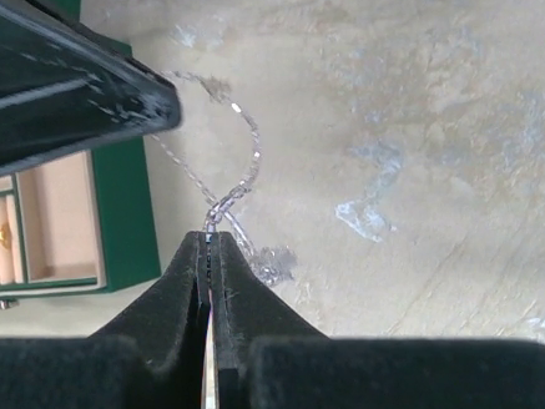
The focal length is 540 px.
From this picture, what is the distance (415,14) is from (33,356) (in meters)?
0.324

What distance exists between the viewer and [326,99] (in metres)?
0.338

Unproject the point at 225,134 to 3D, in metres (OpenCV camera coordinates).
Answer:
(-0.033, -0.048, 0.363)

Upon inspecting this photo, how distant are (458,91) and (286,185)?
0.114 meters

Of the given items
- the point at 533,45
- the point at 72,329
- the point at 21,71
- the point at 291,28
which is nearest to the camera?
the point at 21,71

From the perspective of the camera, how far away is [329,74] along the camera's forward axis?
336mm

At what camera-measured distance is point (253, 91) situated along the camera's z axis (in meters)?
0.354

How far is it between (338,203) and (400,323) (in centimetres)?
7.9

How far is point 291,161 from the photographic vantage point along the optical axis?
34.8cm

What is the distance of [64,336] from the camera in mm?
418

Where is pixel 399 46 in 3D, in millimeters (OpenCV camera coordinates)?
(73, -92, 321)

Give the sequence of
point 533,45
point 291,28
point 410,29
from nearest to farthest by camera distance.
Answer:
point 533,45
point 410,29
point 291,28

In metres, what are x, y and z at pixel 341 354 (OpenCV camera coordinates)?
(0.004, 0.009, 0.034)

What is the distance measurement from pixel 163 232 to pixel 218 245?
262 mm

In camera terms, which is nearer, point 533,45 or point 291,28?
point 533,45

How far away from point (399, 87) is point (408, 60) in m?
0.016

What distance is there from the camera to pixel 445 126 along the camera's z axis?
315mm

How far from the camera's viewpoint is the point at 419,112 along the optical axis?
320mm

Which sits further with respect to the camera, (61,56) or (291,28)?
(291,28)

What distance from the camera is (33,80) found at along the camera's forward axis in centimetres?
16.9

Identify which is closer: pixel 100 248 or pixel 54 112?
pixel 54 112

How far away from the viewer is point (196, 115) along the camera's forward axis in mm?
370

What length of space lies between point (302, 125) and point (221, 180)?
0.066 m
